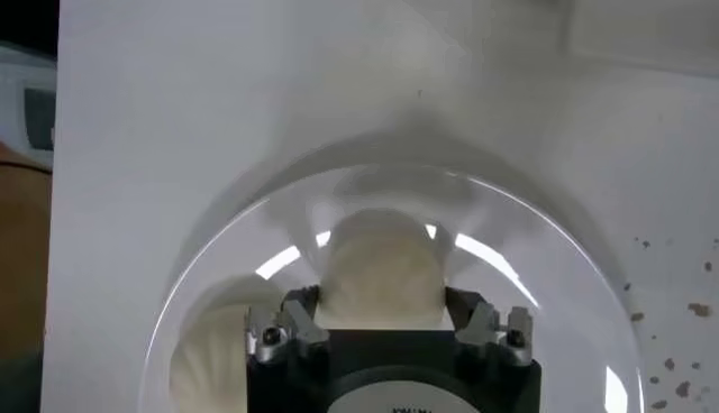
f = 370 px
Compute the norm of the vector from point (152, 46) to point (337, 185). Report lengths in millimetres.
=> 155
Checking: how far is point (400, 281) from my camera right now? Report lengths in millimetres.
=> 231
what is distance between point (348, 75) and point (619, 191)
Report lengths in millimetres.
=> 193
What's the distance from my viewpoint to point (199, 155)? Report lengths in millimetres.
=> 246
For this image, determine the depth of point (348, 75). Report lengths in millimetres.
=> 241
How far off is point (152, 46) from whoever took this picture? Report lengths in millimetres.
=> 242
